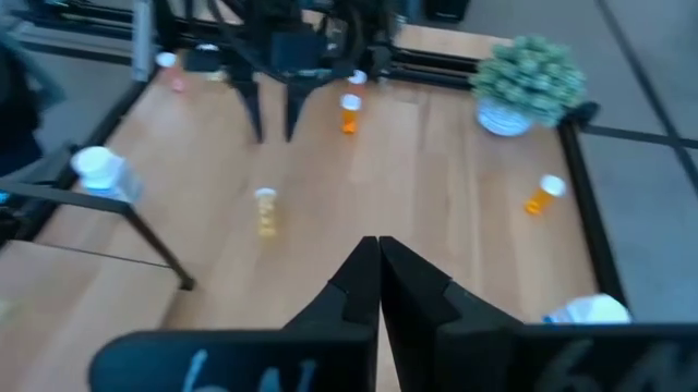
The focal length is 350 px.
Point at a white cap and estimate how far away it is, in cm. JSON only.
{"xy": [553, 186], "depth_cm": 45.7}
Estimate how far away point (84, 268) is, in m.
0.372
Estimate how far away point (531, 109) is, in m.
0.501
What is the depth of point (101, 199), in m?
0.270
